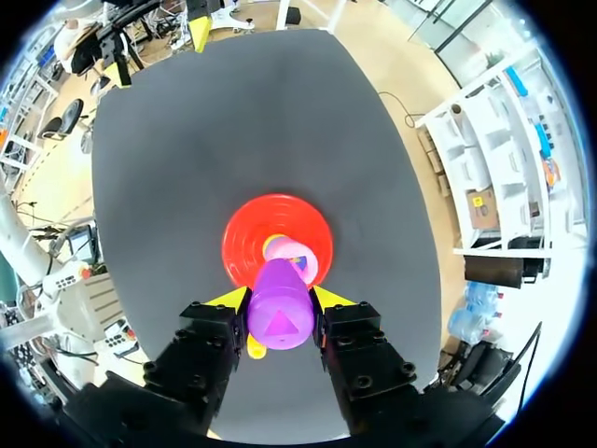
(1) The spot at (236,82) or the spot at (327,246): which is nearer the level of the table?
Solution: The spot at (236,82)
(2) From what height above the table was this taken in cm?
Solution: About 31.0 centimeters
